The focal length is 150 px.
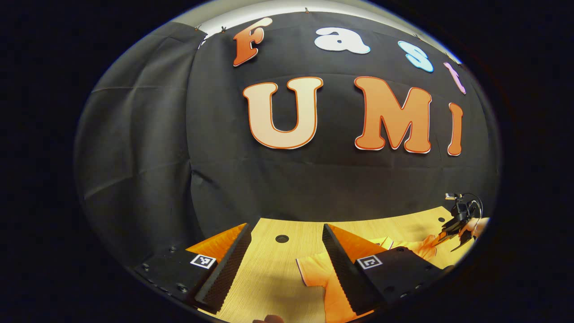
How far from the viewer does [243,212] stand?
703 mm

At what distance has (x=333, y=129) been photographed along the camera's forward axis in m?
0.500

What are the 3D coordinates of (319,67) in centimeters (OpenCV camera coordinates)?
(12.5, -42.9, 42.9)

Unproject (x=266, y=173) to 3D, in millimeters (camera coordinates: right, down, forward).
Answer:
(-95, 45, 660)

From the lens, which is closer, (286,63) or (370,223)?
(286,63)

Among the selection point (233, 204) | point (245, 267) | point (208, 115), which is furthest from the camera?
point (233, 204)

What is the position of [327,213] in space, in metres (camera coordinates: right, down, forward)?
(0.196, 0.266, 0.638)

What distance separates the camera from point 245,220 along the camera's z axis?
0.713m

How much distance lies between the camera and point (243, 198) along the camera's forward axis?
692 mm

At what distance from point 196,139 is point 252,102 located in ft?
1.064

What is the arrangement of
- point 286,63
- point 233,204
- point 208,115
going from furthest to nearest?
point 233,204 > point 208,115 > point 286,63

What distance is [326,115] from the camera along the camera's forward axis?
1.605 feet

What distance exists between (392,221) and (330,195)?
41.2 centimetres

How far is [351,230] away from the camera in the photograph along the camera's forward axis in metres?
0.561

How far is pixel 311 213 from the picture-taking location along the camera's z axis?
2.170 feet

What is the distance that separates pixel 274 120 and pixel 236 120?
19.3 cm

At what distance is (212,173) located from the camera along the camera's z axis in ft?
2.031

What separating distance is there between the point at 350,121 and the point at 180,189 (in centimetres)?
79.3

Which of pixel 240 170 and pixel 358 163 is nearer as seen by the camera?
pixel 358 163

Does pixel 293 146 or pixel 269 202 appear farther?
pixel 269 202

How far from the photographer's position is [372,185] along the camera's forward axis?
54.2 centimetres

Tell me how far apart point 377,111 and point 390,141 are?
0.139m

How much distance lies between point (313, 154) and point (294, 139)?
4.02 inches
